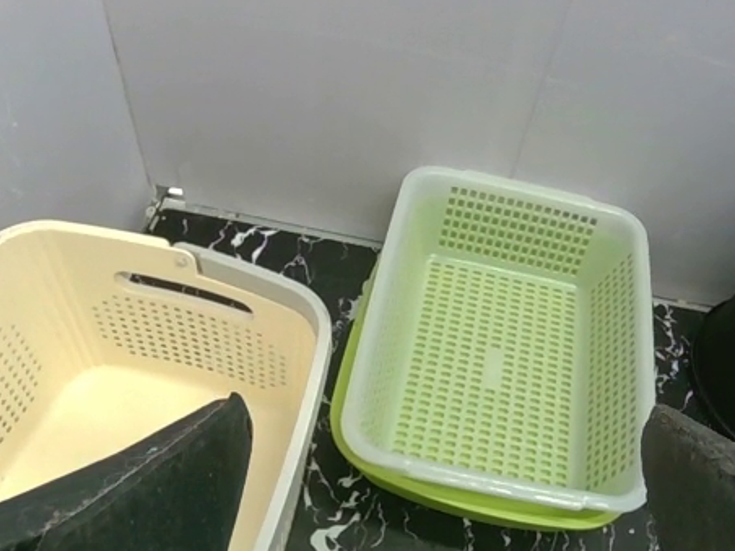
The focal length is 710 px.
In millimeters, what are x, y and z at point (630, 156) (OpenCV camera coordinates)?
(269, -122, 702)

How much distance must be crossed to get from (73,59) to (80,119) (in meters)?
0.055

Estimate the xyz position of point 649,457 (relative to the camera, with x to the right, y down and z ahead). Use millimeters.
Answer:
(57, 37, 134)

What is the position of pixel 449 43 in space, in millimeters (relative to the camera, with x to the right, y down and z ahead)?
(77, -212, 654)

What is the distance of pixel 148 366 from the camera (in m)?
0.679

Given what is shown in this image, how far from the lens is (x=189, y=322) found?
0.612 m

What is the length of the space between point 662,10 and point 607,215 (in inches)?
8.57

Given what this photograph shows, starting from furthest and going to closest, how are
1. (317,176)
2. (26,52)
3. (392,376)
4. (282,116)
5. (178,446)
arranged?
(317,176) → (282,116) → (392,376) → (26,52) → (178,446)

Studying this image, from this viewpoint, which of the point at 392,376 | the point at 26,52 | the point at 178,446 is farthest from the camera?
the point at 392,376

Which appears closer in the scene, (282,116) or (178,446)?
(178,446)

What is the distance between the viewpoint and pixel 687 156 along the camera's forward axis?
688 millimetres

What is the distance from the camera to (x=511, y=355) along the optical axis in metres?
0.731

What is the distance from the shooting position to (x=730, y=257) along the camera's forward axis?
77.0 cm

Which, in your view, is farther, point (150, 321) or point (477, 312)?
point (477, 312)

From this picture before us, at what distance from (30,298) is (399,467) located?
320mm

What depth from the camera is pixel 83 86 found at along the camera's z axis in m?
0.681

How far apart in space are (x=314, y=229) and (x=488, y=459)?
1.117 ft

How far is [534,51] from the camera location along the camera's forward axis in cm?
64.2

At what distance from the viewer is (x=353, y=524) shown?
620mm

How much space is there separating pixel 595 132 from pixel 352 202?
0.924 ft

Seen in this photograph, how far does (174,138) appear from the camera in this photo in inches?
31.54

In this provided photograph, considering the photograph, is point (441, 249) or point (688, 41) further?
point (441, 249)

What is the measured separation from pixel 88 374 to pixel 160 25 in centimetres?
33.3
